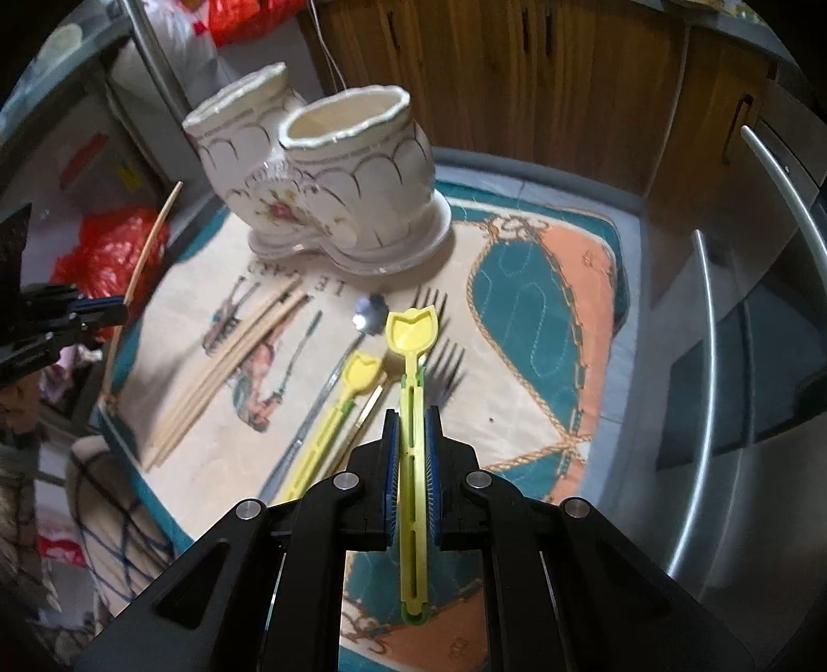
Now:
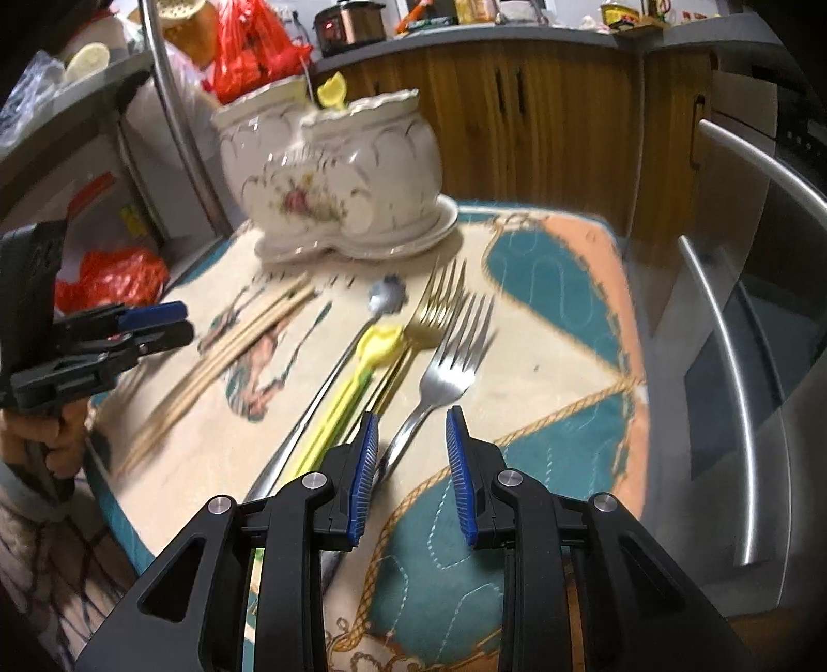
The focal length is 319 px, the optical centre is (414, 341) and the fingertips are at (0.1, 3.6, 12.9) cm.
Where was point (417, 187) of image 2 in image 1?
[403, 206]
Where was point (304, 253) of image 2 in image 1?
[294, 254]
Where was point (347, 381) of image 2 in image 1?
[333, 408]
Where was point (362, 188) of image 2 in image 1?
[344, 217]
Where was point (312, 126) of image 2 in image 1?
[290, 150]
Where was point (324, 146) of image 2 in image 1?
[304, 170]
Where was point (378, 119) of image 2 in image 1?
[359, 147]
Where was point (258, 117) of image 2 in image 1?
[233, 126]
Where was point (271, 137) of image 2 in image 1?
[249, 148]
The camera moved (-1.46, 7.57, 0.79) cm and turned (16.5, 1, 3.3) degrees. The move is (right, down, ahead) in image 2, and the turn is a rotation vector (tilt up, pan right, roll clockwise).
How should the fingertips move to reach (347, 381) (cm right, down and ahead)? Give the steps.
In image 1: (333, 408)
Lens distortion: small
Without the rotation = (333, 408) rotated by (-16.5, -1, -3.3) degrees = (325, 519)
Parallax in y = 519 - 381 = 138 px
Pixels from centre = 519 - 341 = 178 px
Depth = (focal length · move down - pixels from centre · move ahead) / parallax = (319 · 7.57 - 178 · 0.79) / 138 = (2414.83 - 140.62) / 138 = 2274.21 / 138 = 16.5 cm
Right of the camera = (x - centre x) · depth / focal length = (347 - 414) · 16.5 / 319 = -3.5 cm
Down from the camera = (y - centre y) · depth / focal length = (381 - 341) · 16.5 / 319 = 2.1 cm
Offset = (right, down, depth) - fingertips = (-3.5, 2.1, 16.5) - (0.1, 3.6, 12.9) = (-3.6, -1.5, 3.6) cm
Between the fingers? no
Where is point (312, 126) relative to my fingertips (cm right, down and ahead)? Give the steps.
In image 1: (290, 150)
Lens distortion: too large to triangulate
Depth ≈ 15.5 cm
Right of the camera ≈ -6.2 cm
Down from the camera ≈ -13.1 cm
Offset = (right, down, depth) - fingertips = (-6.2, -13.1, 15.5) - (0.1, 3.6, 12.9) = (-6.3, -16.7, 2.6) cm
Between the fingers? no
